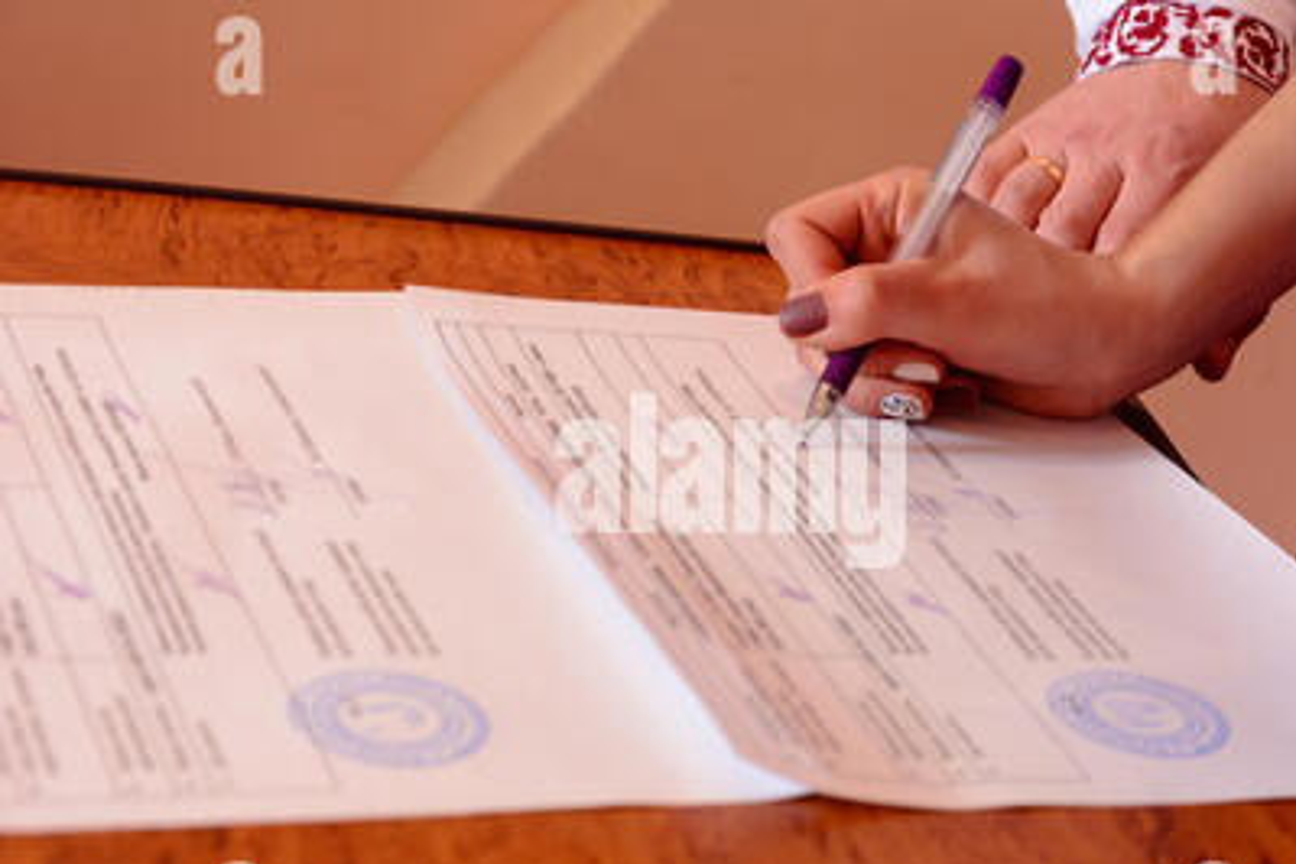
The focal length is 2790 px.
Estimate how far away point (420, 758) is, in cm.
66.0
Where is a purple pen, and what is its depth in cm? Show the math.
Location: (930, 216)
Opposite edges: (807, 430), (1015, 60)
Apparent span = √((1015 - 807)² + (430 - 60)²) = 424 px
Real span ≈ 13.2 cm
Depth = focal length × real span / apparent span = 2790 × 13.2 / 424 = 86.9 cm
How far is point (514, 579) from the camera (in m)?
0.726
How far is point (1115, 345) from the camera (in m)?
0.893
